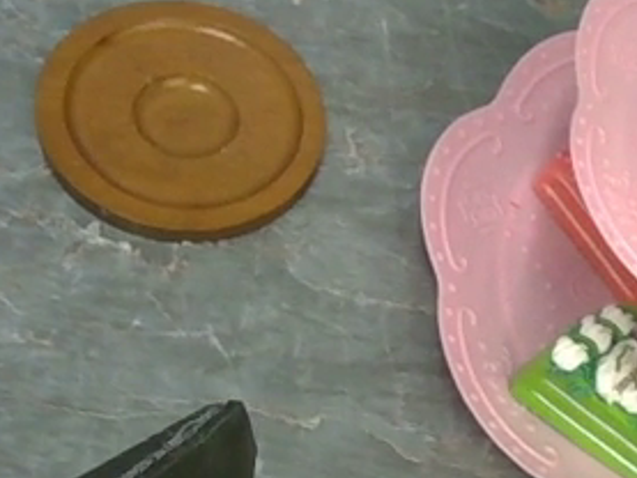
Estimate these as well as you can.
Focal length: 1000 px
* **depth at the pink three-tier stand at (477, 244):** 0.41 m.
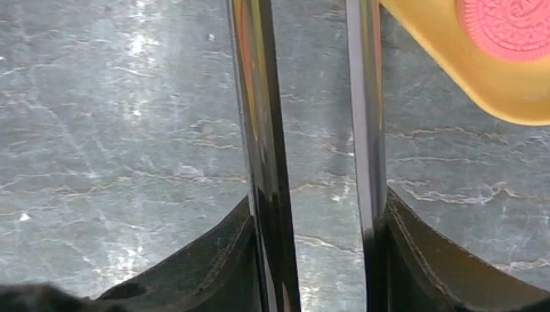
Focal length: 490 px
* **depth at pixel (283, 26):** 0.18 m.
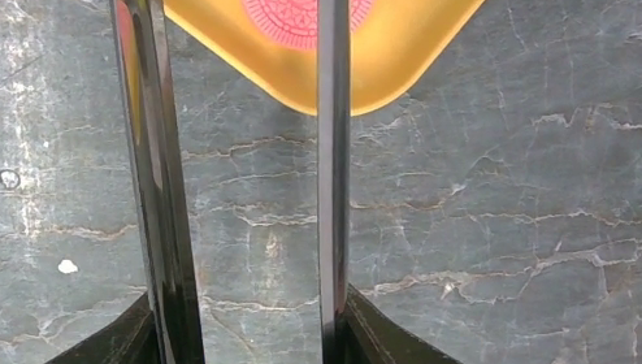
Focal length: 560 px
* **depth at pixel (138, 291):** 0.22 m.
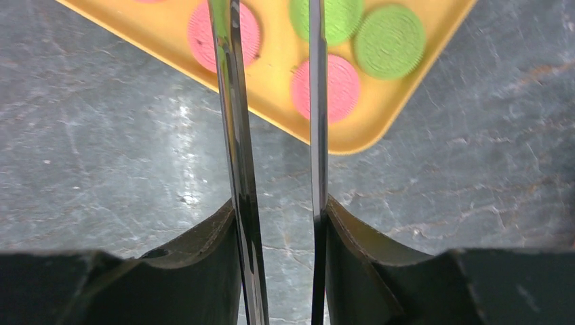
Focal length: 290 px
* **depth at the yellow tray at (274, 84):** 0.19 m.
